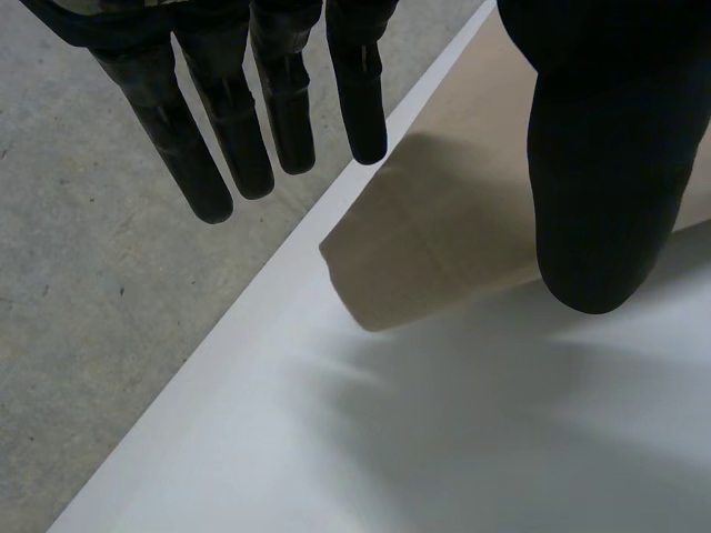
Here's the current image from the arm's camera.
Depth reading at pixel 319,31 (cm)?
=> 57.8 cm
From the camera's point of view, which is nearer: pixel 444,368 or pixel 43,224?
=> pixel 444,368
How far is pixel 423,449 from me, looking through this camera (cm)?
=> 14.9 cm
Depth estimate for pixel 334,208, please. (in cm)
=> 47.5 cm
